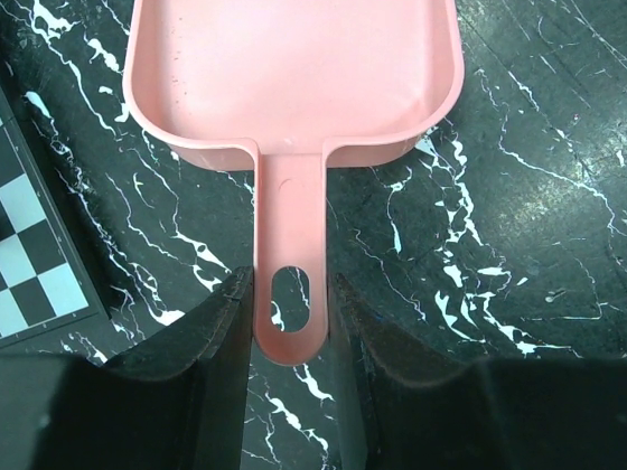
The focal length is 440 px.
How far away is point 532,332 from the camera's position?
251mm

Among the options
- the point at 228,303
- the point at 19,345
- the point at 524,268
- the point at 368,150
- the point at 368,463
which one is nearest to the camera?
the point at 368,463

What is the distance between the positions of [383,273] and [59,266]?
236 mm

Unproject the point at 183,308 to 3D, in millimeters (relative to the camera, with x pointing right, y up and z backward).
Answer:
(-96, -54, -319)

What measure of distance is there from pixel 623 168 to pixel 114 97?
304mm

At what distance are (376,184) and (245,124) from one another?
11.0 cm

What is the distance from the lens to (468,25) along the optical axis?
0.730 feet

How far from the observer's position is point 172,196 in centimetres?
29.8

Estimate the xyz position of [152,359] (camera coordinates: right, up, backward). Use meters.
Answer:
(-0.027, -0.021, -0.073)

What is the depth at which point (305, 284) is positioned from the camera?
286 mm

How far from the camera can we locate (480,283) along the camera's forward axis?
253mm

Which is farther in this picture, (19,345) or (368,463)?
(19,345)

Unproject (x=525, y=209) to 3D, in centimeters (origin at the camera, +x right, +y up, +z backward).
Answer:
(11.3, 1.3, -23.6)

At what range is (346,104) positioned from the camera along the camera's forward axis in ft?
0.54

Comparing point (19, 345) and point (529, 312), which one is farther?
point (19, 345)

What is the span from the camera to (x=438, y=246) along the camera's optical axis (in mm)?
254

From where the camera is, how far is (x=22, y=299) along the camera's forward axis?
33.7cm

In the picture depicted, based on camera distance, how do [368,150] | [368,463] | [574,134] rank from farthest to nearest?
[574,134], [368,150], [368,463]

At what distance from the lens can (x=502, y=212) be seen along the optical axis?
24.0cm

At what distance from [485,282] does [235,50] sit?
18.2 cm

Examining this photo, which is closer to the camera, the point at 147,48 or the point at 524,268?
the point at 147,48

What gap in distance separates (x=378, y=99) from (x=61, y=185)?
0.26m
